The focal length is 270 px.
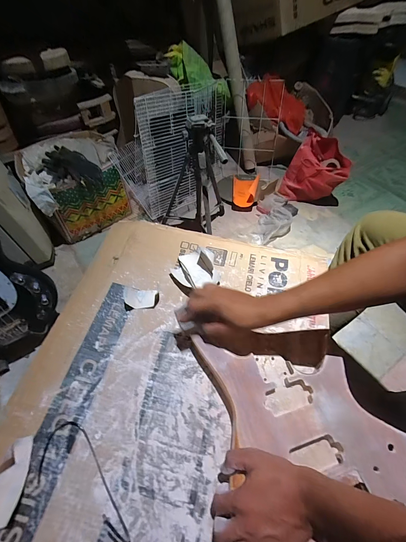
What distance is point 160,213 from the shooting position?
1229 millimetres

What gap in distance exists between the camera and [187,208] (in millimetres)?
1346

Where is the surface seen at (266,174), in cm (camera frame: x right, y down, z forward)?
(37.9, -57.7, 160.1)

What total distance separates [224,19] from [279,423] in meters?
1.788

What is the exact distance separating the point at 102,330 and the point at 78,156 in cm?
85.4

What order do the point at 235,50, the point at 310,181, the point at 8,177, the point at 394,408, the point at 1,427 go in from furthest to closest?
the point at 235,50
the point at 310,181
the point at 8,177
the point at 394,408
the point at 1,427

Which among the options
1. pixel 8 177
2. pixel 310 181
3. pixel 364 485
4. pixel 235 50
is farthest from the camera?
pixel 235 50

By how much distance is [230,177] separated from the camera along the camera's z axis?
1532 millimetres

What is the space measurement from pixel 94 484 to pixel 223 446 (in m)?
0.197

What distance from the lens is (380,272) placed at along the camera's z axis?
36.5cm

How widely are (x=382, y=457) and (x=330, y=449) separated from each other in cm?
6.9

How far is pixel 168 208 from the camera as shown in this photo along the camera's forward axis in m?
1.229

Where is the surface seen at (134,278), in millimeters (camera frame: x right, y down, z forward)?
(-150, 17, 584)

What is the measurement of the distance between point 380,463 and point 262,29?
1.834m

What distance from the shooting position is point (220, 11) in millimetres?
1314

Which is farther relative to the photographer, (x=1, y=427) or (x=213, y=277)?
(x=213, y=277)

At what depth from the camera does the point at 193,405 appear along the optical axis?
459 mm

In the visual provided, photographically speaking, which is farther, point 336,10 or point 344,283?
point 336,10

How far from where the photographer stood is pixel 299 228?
50.43 inches

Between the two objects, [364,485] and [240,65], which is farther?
[240,65]

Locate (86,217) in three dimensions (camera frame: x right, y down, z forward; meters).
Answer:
(-0.507, -0.234, 1.161)

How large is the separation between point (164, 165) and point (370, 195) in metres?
1.124

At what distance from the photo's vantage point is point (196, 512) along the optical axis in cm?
38.2
